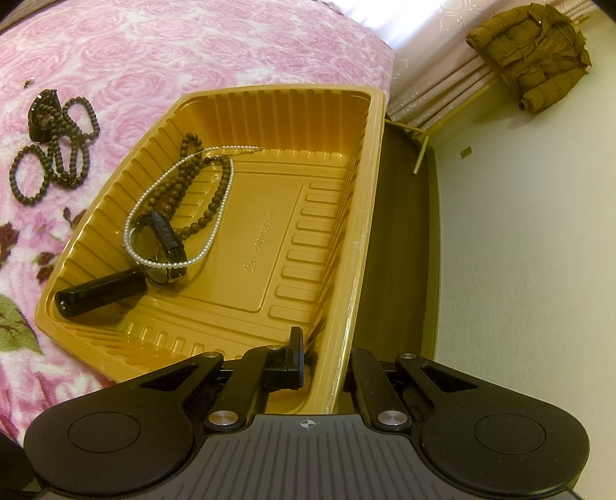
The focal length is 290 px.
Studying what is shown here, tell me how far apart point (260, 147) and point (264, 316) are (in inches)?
7.94

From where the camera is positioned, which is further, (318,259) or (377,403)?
(318,259)

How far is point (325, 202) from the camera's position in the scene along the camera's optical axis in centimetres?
25.7

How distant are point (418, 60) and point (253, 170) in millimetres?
1787

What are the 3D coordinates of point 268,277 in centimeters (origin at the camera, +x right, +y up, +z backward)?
(-3.1, -1.0, -22.6)

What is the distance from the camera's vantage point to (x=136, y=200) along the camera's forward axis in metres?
0.24

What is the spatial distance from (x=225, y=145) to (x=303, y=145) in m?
0.10

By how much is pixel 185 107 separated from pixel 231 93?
0.06m

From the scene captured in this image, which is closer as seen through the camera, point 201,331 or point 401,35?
point 201,331

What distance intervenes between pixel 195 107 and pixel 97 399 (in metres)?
0.33

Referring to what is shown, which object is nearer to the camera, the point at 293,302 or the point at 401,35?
the point at 293,302

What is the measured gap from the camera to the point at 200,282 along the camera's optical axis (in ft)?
0.79

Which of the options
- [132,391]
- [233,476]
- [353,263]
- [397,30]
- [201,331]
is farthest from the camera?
[397,30]

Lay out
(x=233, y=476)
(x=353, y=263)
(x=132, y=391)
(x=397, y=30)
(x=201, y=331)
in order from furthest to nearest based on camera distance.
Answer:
(x=397, y=30)
(x=201, y=331)
(x=353, y=263)
(x=132, y=391)
(x=233, y=476)

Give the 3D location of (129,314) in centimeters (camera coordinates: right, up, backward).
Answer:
(-16.6, -4.6, -22.9)

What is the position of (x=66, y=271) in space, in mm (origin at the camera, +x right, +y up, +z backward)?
(-185, -5, -164)

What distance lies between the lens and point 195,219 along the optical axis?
0.28 metres

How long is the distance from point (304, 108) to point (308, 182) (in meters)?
0.08

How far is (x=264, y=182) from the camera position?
0.28m

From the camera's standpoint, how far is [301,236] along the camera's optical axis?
0.24 m

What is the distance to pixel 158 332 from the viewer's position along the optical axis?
209mm

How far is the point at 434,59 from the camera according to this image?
4.404ft

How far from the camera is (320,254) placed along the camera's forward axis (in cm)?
23.5
